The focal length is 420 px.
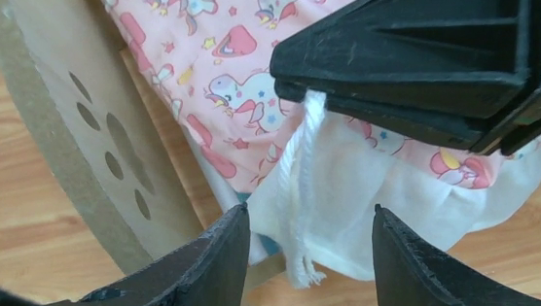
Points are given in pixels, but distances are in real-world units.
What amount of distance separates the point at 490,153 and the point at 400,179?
73mm

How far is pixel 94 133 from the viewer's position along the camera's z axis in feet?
0.618

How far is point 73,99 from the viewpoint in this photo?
186 millimetres

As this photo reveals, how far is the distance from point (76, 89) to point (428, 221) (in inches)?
7.63

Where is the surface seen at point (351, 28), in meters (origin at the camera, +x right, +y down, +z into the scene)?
(0.028, -0.042, 0.142)

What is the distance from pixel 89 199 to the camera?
0.161 meters

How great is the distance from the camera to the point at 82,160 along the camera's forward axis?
6.30 inches

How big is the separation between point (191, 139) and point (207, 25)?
0.087 metres

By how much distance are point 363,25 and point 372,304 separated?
11.23 inches

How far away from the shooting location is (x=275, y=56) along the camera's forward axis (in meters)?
0.143

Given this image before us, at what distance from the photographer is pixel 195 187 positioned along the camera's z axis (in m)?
0.391

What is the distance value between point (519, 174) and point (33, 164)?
433mm

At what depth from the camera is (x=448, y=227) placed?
9.54 inches

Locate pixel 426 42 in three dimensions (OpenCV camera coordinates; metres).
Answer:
(0.052, -0.037, 0.137)

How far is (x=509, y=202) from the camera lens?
271mm

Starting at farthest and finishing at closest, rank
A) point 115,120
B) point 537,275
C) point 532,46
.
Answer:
point 537,275, point 115,120, point 532,46

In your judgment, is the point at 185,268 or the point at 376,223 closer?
the point at 185,268

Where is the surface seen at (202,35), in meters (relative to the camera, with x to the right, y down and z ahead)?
(-0.049, -0.086, 0.317)

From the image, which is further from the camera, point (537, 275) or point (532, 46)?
point (537, 275)

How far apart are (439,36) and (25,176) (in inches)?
16.68

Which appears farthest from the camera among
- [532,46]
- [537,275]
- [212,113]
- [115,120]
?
[537,275]

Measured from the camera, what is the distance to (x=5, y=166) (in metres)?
0.440
